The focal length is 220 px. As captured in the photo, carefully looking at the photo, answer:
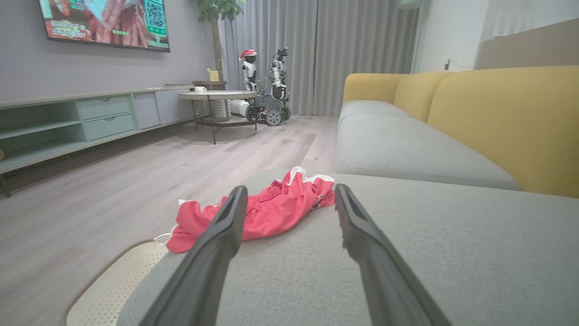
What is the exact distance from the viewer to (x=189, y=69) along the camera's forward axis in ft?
9.508

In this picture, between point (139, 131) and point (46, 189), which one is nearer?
point (46, 189)

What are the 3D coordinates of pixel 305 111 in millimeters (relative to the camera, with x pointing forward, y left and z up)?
(3870, -288, 1072)

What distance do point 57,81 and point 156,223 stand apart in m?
1.543

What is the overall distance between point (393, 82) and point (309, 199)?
9.164 feet

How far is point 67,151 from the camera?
4.635 feet

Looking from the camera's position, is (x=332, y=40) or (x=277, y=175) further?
(x=332, y=40)

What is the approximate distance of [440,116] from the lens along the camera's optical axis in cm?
136.5

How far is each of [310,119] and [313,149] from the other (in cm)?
154.5

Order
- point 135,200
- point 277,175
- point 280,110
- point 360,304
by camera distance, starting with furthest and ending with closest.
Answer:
point 280,110 → point 135,200 → point 277,175 → point 360,304

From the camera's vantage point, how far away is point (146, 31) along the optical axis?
7.057 feet

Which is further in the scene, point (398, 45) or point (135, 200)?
point (398, 45)

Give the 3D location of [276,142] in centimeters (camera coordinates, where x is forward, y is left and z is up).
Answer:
(220.0, 12.8, 29.9)

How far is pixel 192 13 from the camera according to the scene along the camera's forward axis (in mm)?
2814

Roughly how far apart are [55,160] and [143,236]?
1.536 metres

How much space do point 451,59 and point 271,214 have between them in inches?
97.04

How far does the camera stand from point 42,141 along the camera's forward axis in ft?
4.733

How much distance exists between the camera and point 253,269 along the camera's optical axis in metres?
0.296

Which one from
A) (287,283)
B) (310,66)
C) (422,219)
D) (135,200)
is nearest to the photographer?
(287,283)

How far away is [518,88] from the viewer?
761mm

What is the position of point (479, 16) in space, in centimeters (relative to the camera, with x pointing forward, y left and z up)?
(153.6, -140.1, 115.0)

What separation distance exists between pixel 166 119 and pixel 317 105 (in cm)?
242.8

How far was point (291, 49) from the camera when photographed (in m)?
3.560
